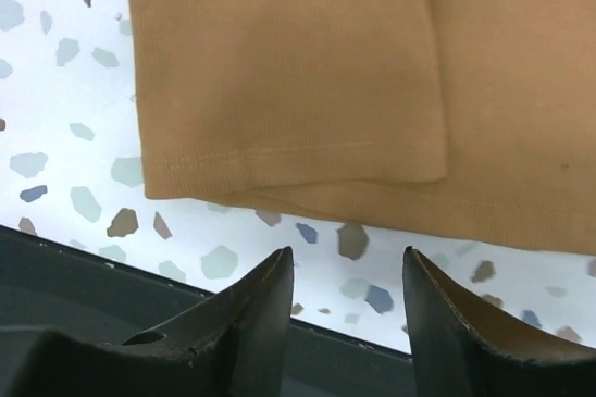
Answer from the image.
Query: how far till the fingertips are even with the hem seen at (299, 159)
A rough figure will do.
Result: Approx. 2in
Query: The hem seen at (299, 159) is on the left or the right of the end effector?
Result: Left
